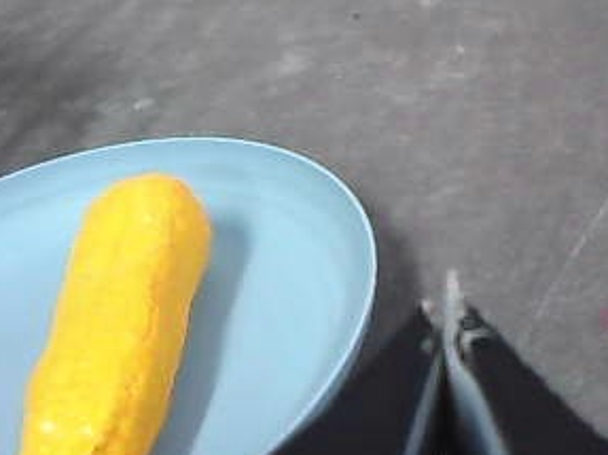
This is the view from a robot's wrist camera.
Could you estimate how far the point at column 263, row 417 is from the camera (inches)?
11.4 inches

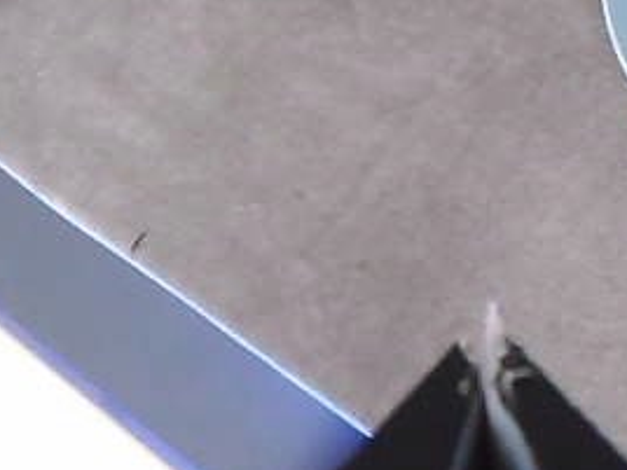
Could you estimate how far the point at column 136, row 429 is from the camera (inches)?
16.8 inches

